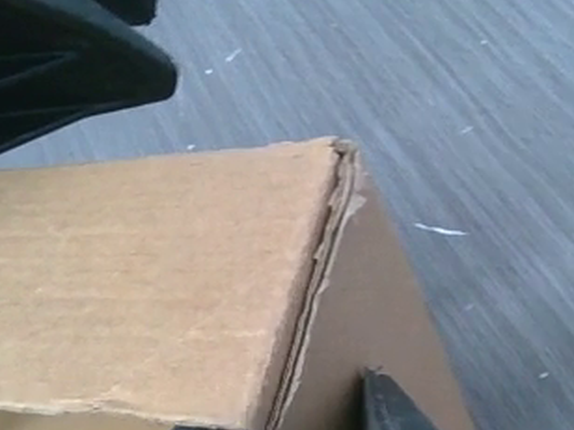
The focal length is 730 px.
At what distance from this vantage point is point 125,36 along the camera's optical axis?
0.203 m

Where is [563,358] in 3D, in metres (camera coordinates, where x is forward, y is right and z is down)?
(0.276, 0.108, 0.056)

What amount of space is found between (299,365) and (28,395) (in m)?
0.046

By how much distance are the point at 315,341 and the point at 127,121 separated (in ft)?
1.177

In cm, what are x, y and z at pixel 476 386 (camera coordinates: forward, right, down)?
(28.4, 7.5, 6.8)

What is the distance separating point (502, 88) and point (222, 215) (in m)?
0.259

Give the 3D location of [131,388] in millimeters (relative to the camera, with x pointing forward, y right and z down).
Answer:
(115, -25, 28)

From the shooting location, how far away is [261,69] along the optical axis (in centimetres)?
43.5

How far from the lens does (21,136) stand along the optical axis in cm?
20.7

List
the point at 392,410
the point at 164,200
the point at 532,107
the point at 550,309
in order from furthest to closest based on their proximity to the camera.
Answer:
1. the point at 532,107
2. the point at 550,309
3. the point at 164,200
4. the point at 392,410

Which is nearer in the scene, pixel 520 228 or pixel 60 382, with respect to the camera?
pixel 60 382

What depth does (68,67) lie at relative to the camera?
20.1 cm

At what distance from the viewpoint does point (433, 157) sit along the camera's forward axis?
35.3 centimetres

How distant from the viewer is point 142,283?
5.15 inches

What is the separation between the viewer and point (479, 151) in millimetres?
345

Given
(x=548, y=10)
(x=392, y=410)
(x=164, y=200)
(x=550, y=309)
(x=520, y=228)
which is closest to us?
(x=392, y=410)

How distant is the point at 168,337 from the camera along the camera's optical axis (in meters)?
0.120

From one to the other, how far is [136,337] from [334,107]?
0.948 ft

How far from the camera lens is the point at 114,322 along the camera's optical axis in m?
0.127

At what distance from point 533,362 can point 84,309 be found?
0.204 metres

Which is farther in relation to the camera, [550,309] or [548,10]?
[548,10]

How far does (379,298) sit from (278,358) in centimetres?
3.8

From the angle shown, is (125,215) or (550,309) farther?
(550,309)
